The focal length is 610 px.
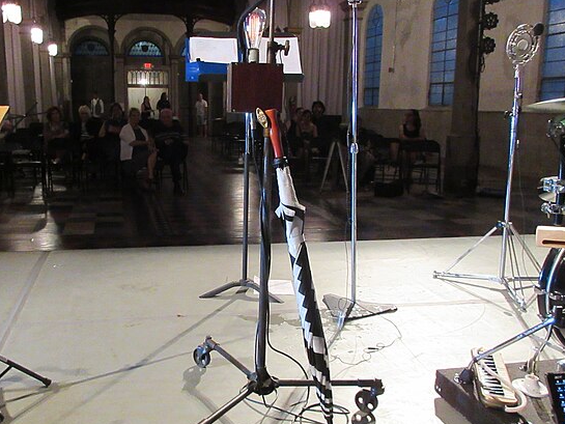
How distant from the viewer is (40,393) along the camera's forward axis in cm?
244

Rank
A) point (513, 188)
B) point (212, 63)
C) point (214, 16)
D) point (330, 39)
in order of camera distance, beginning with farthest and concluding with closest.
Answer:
1. point (214, 16)
2. point (330, 39)
3. point (513, 188)
4. point (212, 63)

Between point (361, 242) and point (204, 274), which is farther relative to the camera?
point (361, 242)

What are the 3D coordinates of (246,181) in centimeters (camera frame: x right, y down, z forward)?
(-22, -18, 365)

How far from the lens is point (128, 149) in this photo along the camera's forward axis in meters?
7.76

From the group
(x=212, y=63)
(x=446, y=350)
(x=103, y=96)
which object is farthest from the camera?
(x=103, y=96)

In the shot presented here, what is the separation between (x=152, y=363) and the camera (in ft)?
8.98

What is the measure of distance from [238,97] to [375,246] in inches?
124

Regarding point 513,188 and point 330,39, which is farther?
point 330,39

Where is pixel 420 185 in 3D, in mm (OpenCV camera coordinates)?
(2052, -403, 9303)

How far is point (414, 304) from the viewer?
364 centimetres

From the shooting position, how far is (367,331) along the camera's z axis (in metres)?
3.21

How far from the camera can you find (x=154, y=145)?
8183 mm

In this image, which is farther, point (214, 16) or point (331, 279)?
point (214, 16)

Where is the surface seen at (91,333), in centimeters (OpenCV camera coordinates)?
(-98, 63, 305)

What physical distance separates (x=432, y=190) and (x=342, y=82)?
5590mm

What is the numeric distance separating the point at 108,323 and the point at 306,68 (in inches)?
479

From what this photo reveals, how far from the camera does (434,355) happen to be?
2946mm

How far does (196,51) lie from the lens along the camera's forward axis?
11.5ft

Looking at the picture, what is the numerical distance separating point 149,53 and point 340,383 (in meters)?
22.9

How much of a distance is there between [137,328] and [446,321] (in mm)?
1667

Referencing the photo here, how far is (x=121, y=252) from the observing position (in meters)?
4.62

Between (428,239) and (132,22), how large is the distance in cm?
2035
